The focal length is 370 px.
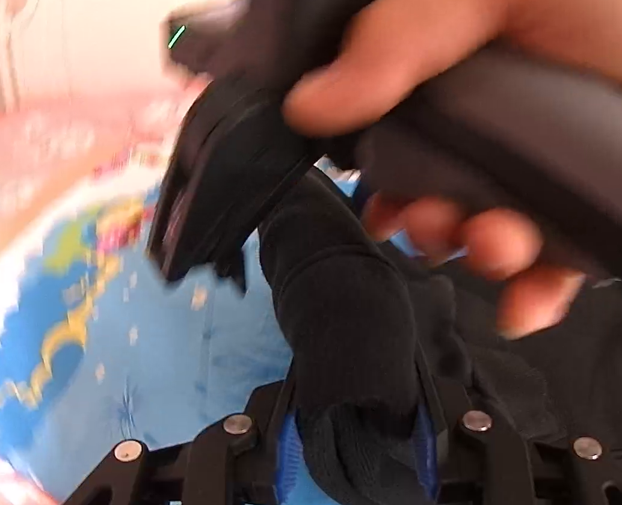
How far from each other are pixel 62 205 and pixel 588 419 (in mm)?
732

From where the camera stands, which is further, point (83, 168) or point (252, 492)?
point (83, 168)

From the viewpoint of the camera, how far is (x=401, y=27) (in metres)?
0.06

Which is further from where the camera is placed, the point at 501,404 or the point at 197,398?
the point at 197,398

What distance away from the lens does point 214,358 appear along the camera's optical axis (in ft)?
1.01

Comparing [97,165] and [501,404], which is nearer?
[501,404]

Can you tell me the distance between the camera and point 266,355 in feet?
1.03

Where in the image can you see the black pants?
(355, 323)

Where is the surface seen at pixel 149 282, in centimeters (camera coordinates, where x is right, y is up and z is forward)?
(-18.0, -3.2, 38.4)

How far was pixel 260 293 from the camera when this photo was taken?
367mm

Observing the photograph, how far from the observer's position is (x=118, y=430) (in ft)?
0.82

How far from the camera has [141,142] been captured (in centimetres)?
69.6

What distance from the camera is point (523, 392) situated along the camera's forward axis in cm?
24.7

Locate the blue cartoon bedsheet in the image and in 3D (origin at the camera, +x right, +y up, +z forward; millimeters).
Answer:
(120, 335), at (-192, -79, 327)

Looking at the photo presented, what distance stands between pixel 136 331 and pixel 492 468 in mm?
345

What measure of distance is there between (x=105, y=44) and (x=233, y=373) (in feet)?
3.85

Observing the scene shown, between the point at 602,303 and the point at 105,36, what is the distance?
1.39 metres

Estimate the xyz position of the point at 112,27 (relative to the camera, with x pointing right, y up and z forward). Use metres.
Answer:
(-0.652, 0.702, 0.889)

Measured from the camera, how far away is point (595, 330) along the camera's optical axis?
0.30 meters
